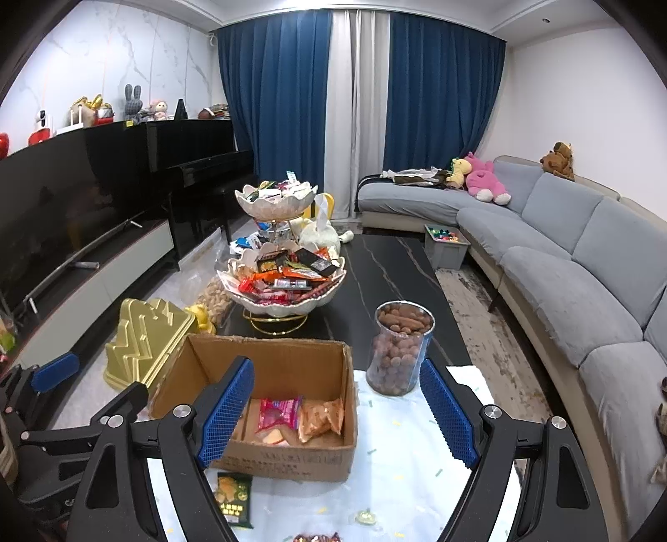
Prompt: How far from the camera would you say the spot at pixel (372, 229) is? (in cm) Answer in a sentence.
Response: The spot at pixel (372, 229) is at a depth of 193.7 centimetres.

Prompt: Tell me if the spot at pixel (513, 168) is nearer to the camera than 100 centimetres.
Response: Nope

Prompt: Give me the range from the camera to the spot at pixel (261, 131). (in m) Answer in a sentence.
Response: The spot at pixel (261, 131) is at a depth of 2.153 metres.

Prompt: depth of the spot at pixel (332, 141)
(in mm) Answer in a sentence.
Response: The spot at pixel (332, 141) sits 2186 millimetres from the camera.

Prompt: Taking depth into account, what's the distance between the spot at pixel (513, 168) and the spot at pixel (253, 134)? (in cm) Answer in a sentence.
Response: The direct distance between the spot at pixel (513, 168) and the spot at pixel (253, 134) works out to 255.3 centimetres.

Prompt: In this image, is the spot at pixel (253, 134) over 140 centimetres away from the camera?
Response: Yep

